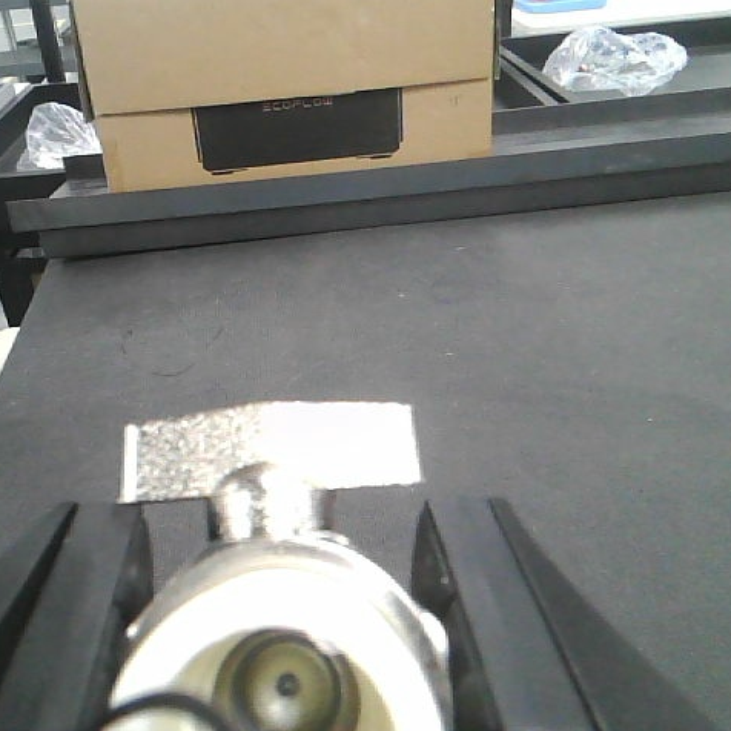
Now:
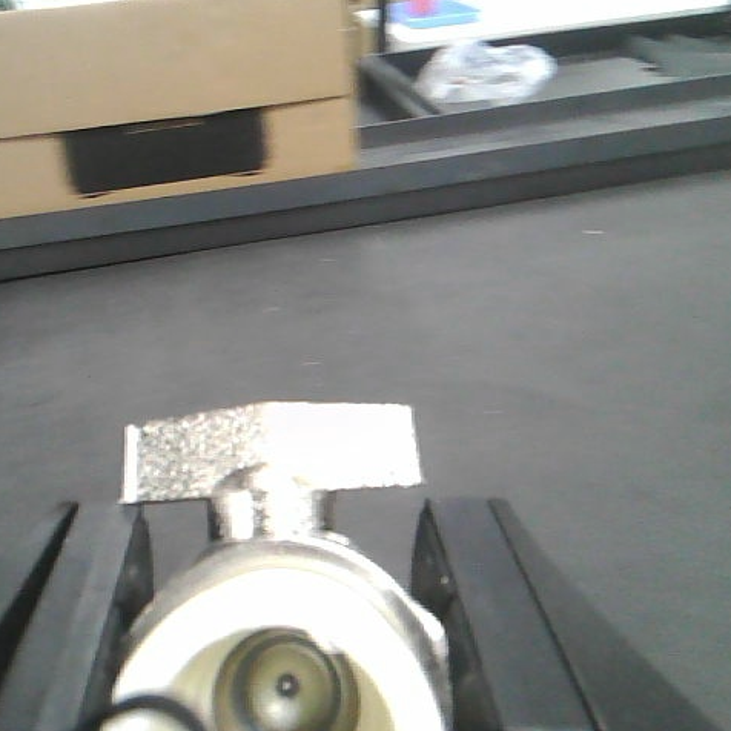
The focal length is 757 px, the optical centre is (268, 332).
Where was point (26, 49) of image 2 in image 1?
[172, 23]
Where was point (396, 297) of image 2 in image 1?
[535, 290]
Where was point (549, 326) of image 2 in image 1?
[705, 330]
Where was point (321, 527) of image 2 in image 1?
on the gripper
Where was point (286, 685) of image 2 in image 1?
moved
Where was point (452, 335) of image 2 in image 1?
[598, 333]
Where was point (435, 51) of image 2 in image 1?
[563, 37]
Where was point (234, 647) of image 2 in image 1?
moved
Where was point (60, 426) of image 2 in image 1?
[195, 399]
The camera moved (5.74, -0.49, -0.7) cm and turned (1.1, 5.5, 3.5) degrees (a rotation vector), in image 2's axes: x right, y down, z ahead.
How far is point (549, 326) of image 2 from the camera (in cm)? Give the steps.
Match in image 1: (705, 330)
Lens distortion: small
Corrected for the turn = (705, 330) rotated by (-1.1, -5.5, -3.5) degrees = (612, 321)
Shift in x = 612 - 549 = 63 px
Pixels from centre = 612 - 268 = 344 px
Depth = (focal length · move right - pixels from centre · move ahead) / shift = (757 · 5.74 - 344 · (-0.7)) / 63 = (4345.18 - (-240.8)) / 63 = 4585.98 / 63 = 72.8 cm
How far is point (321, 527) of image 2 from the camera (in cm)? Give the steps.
Match in image 1: it moves with the camera, so can't triangulate
Depth ≈ 11.1 cm
